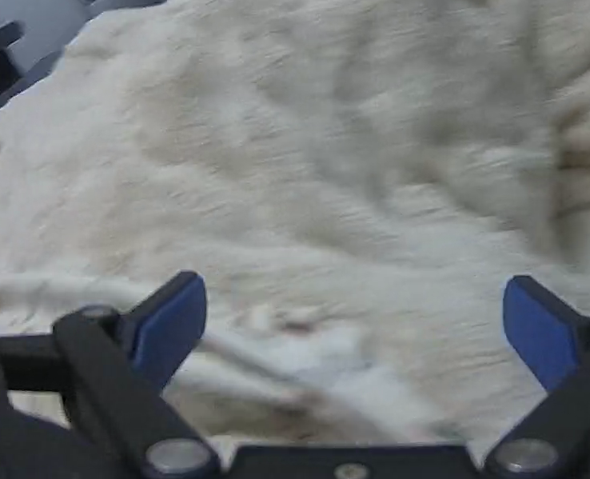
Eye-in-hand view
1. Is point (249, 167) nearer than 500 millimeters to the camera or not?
yes
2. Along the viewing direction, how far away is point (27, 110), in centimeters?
Around 111.1 centimeters.
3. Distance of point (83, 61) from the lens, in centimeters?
Estimated at 118.0 centimeters.
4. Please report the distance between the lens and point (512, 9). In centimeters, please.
Point (512, 9) sits about 45.0 centimeters away.
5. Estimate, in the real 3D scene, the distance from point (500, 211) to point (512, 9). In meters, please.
roughly 0.187 meters
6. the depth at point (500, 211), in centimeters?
The depth is 39.4 centimeters.
